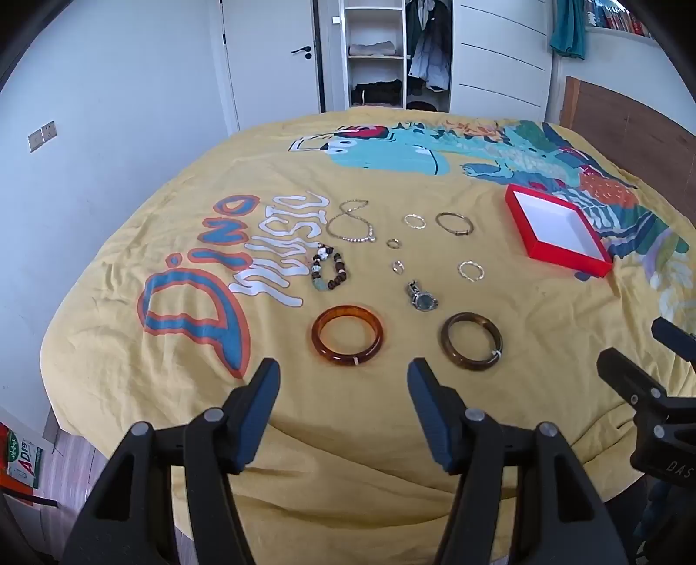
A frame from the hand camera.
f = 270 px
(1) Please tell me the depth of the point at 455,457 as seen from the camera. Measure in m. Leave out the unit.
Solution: 0.061
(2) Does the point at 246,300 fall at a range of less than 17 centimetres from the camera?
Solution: no
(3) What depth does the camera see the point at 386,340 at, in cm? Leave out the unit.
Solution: 28.3
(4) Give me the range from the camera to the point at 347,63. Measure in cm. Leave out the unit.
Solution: 116.6
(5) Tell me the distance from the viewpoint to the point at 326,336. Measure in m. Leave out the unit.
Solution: 0.288
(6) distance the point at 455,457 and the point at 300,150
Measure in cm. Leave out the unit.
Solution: 82.7
